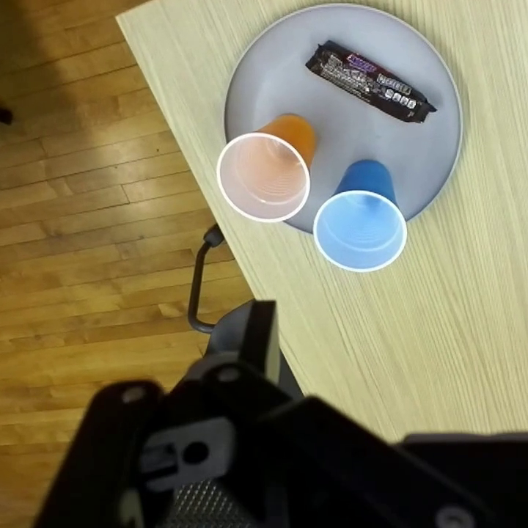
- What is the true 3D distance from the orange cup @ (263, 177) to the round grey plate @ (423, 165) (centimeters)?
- 18.0 centimeters
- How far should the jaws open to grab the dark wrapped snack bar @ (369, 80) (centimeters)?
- 3.7 centimeters
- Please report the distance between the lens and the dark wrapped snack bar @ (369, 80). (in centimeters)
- 55.9 centimeters
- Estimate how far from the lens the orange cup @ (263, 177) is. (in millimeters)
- 587 millimeters
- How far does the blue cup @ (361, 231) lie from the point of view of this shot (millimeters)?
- 616 millimeters
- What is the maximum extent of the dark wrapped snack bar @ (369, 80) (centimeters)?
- 13.4 centimeters
